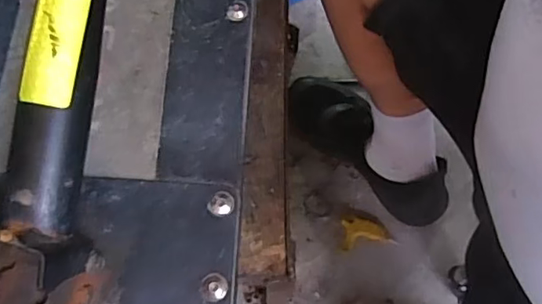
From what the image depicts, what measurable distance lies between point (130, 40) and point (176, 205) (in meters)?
0.123

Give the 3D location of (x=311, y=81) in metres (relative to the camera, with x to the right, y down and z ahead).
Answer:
(0.062, -0.111, 0.863)

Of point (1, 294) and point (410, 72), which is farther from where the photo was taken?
point (410, 72)

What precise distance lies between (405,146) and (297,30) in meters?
0.298

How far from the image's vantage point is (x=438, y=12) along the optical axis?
482mm

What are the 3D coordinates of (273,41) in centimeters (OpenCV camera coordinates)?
(0.2, -9.8, 49.3)

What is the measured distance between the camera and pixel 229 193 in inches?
13.43

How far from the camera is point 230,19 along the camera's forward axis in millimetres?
388

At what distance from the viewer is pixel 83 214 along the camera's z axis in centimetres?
33.6

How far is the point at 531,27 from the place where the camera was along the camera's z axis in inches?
11.57

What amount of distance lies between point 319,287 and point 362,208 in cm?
13.6

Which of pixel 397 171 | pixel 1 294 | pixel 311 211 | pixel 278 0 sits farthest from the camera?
pixel 311 211

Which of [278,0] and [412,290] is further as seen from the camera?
[412,290]

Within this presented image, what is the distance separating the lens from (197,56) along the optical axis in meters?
0.377

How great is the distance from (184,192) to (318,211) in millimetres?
497

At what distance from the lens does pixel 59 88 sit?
0.280m

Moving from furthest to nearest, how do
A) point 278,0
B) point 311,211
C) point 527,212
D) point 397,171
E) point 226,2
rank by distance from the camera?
point 311,211
point 397,171
point 278,0
point 226,2
point 527,212

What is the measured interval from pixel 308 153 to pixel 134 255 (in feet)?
1.788

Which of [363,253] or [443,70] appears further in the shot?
[363,253]

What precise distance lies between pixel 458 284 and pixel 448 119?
261mm

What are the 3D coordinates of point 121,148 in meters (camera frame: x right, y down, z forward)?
(-0.095, -0.002, 0.351)

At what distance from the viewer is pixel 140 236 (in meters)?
0.329

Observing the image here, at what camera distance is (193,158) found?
35.1cm
